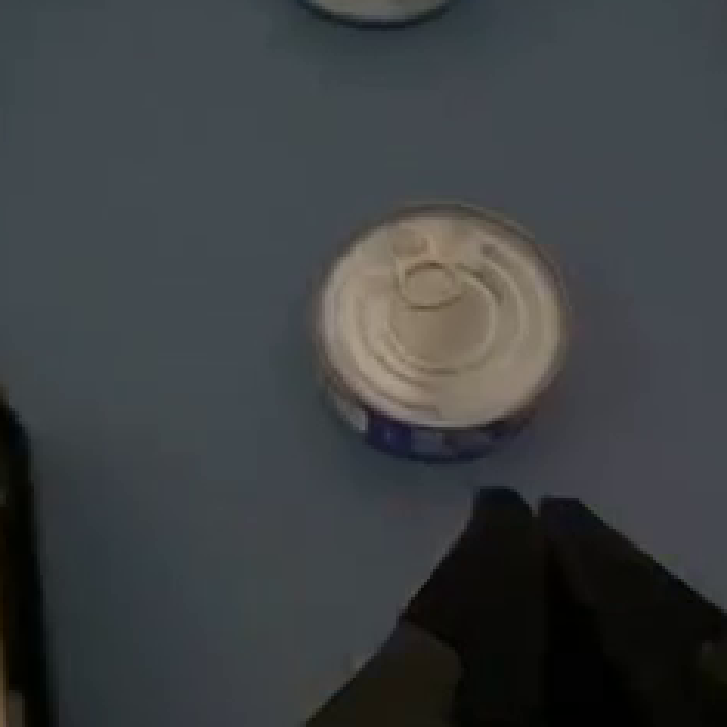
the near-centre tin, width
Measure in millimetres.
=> 82mm.
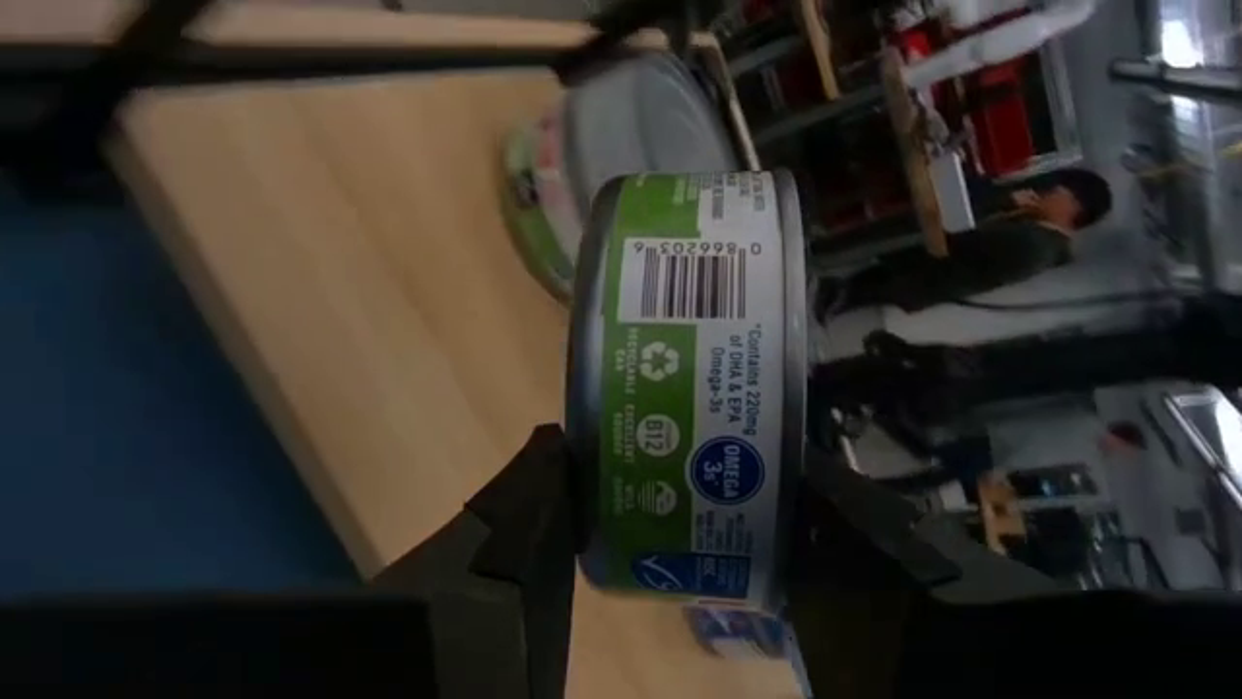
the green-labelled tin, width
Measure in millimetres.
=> 33mm.
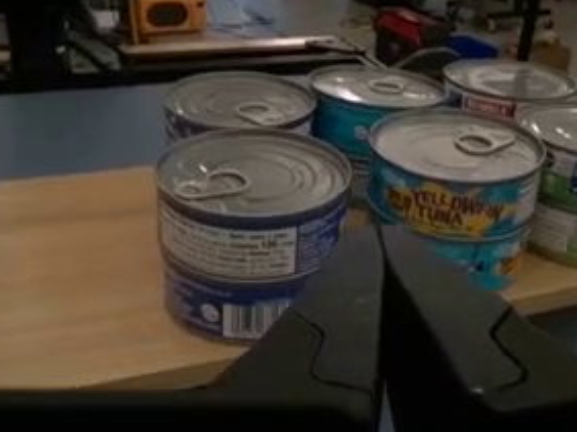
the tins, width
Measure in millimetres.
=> 73mm.
